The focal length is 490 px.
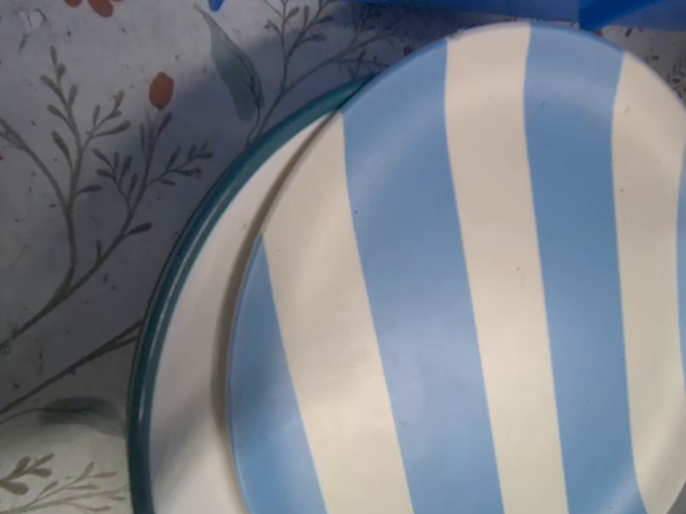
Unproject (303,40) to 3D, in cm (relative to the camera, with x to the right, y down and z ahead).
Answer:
(-1.3, -6.5, 17.0)

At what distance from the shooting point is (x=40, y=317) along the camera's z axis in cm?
13.7

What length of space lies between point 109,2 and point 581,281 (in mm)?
169

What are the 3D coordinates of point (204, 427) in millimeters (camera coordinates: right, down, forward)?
(-36, 43, 128)

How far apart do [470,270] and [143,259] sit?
101 millimetres

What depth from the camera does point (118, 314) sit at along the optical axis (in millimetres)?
147

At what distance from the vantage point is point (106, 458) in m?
0.145

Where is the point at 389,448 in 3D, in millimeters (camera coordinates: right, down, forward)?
(15, 59, 156)

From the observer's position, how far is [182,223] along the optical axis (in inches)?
6.06

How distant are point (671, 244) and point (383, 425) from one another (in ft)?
0.421

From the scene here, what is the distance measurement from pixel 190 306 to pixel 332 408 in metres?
0.053

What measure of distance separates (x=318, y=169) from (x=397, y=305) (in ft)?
0.152

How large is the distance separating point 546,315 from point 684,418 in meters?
0.086

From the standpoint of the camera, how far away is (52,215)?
13.9 centimetres

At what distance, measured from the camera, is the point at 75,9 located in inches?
5.53

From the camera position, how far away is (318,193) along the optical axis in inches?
5.35

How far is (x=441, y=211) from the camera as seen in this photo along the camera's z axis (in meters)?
0.153

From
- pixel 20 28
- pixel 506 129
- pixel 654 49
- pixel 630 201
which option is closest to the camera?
pixel 20 28

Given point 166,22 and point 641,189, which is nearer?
point 166,22

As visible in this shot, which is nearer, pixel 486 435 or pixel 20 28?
pixel 20 28

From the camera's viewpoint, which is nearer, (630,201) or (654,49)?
(630,201)

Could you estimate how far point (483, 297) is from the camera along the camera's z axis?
0.532 feet

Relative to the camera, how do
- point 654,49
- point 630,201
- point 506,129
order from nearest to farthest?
point 506,129 → point 630,201 → point 654,49
